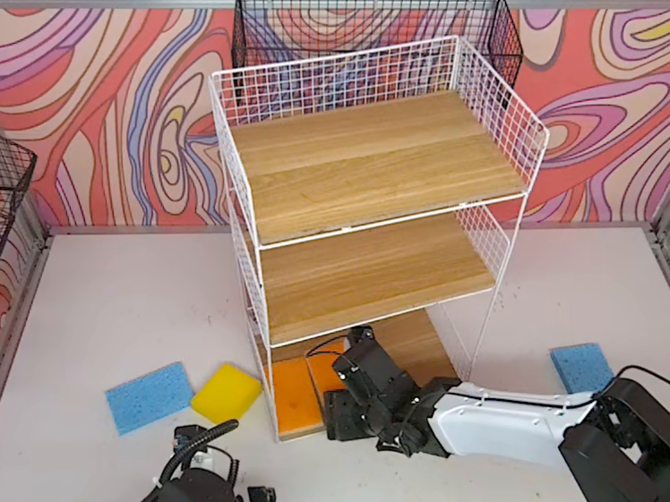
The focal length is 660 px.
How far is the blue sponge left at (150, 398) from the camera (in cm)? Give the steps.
Opposite edges: (113, 414), (187, 383)
Actual span: about 11.6 cm
Apparent span = sqrt((187 - 113)^2 + (414 - 383)^2) = 80 px
Distance = focal length * actual span / apparent span = 660 * 11.6 / 80 = 95.7 cm
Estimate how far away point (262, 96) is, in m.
0.762
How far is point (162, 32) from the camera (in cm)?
99.0
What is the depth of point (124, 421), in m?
0.966
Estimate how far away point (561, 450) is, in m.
0.527
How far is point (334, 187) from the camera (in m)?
0.699
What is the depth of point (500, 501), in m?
0.911
